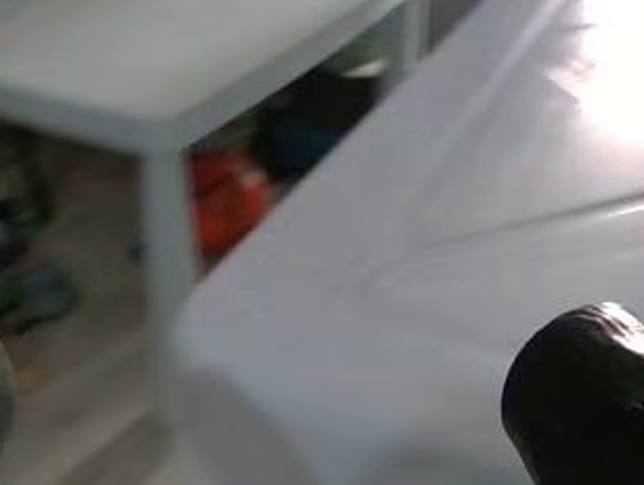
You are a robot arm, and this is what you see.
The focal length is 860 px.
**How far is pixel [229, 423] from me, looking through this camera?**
16.7 centimeters.

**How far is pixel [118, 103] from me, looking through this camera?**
90.5 centimeters.

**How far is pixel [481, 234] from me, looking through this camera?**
20.4 centimeters.

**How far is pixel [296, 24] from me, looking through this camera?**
112.1 centimeters.

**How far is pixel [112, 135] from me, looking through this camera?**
90.1 centimeters.

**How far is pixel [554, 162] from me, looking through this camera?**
23.5 centimeters.

